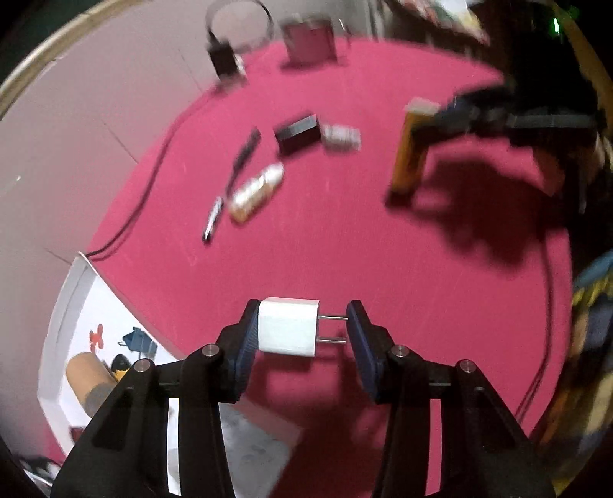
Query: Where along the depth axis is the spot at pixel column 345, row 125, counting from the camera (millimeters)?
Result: It's 227 millimeters away.
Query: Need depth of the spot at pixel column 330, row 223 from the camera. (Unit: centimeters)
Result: It's 18.1 centimeters away.
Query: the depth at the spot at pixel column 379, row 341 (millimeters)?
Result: The depth is 83 millimeters.
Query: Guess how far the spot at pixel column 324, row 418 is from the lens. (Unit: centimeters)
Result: 12.4 centimeters, roughly.
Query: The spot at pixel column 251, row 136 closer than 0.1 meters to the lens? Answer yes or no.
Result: no
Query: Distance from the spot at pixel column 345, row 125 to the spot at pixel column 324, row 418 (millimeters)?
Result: Somewhere around 267 millimeters.
